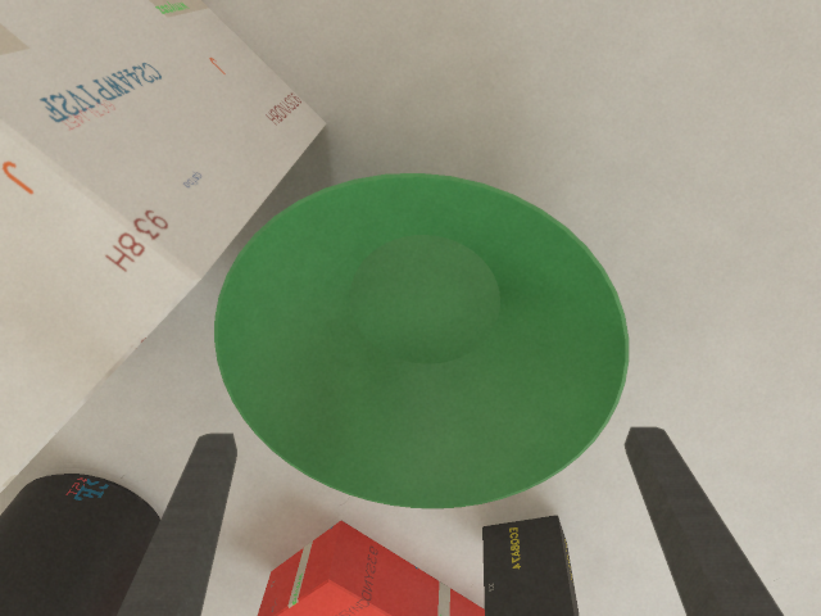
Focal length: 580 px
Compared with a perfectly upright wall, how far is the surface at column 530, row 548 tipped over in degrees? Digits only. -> 0
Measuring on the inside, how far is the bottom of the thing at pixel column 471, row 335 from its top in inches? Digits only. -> 1.5
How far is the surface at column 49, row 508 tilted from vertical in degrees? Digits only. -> 0
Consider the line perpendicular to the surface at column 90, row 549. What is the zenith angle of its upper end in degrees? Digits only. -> 90
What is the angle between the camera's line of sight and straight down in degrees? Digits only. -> 32
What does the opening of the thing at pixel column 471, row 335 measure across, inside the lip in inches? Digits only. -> 4.5
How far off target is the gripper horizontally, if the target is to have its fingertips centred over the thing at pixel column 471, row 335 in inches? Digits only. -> 0.7
